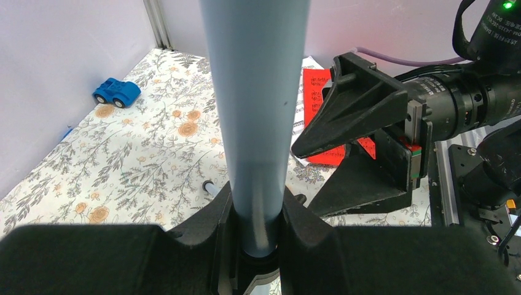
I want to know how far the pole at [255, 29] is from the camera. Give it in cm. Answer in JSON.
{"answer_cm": 4.8}

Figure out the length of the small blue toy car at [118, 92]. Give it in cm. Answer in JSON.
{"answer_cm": 9.3}

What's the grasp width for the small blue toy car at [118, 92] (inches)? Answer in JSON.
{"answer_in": 2.1}

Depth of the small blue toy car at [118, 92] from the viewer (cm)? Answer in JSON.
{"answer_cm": 57.2}

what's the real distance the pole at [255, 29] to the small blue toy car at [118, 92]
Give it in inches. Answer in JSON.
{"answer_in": 24.4}

